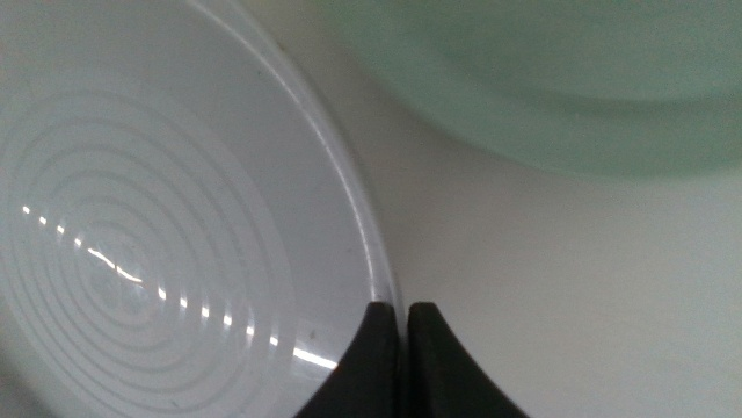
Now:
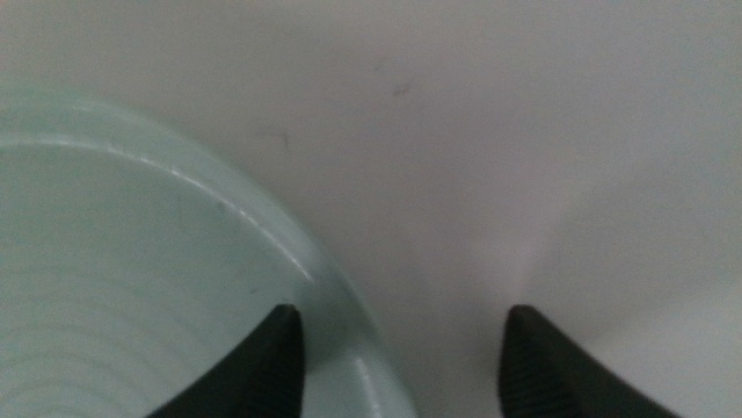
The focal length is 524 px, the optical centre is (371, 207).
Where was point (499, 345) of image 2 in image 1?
on the gripper
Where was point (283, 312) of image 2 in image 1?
on the gripper
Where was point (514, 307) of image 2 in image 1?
on the gripper
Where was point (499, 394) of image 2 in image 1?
on the gripper
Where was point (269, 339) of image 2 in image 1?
on the gripper
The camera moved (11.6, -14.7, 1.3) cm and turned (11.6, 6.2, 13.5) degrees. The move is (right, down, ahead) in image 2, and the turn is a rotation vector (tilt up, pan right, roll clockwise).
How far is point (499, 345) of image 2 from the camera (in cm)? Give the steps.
In image 1: it moves with the camera, so can't triangulate
Depth by eye ≈ 11.8 cm
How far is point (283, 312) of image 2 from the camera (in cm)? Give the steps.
In image 1: it moves with the camera, so can't triangulate
Depth by eye ≈ 11.0 cm
